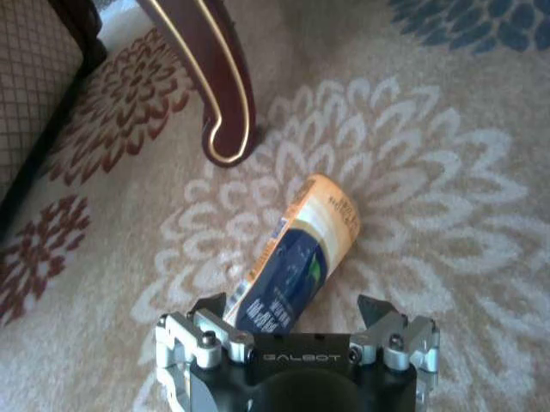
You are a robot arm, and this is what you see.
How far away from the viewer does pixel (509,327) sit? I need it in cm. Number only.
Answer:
20.7
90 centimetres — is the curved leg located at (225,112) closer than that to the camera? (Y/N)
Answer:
Y
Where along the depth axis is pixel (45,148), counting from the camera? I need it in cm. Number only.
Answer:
72.0
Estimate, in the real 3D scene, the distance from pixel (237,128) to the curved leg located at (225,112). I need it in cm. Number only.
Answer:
2.4
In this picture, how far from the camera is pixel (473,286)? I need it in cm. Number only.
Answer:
22.9
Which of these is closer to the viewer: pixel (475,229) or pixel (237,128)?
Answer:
pixel (475,229)
